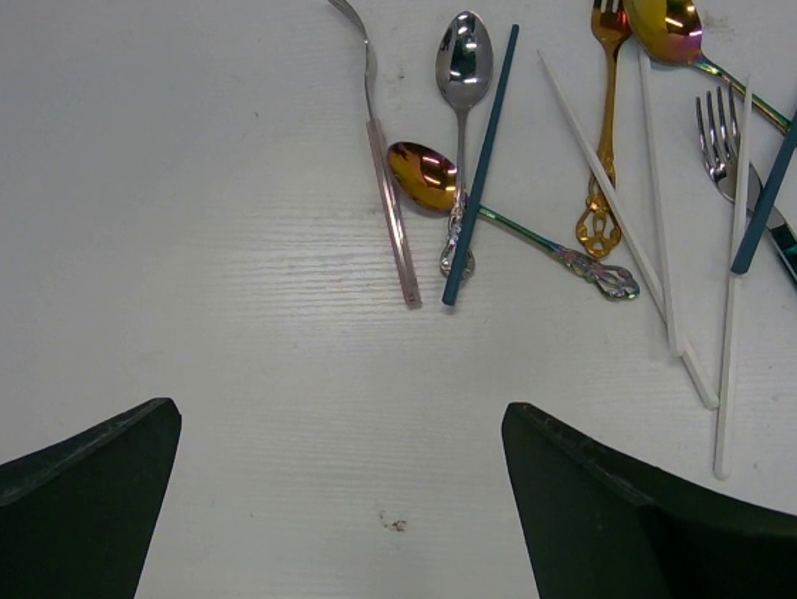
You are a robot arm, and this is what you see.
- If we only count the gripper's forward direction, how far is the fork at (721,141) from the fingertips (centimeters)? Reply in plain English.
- The forward distance from the fingertips along the gripper's pointing direction to the fork at (721,141) is 22 centimeters.
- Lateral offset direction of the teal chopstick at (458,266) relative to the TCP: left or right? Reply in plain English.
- Relative to my fingers, the teal chopstick at (458,266) is on my right.
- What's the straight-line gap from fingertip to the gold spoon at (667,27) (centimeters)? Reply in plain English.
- From the fingertips, the distance to the gold spoon at (667,27) comes to 32 centimeters.
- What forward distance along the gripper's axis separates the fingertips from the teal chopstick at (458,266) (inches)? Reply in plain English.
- The remaining forward travel before the fingers are even with the teal chopstick at (458,266) is 6 inches.
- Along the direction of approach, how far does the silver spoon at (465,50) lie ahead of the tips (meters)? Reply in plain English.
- Along the gripper's pointing direction, the silver spoon at (465,50) lies ahead of the fingertips by 0.26 meters.
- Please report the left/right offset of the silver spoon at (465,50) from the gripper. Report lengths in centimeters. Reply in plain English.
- The off-center distance of the silver spoon at (465,50) from the gripper centerline is 7 centimeters to the right.
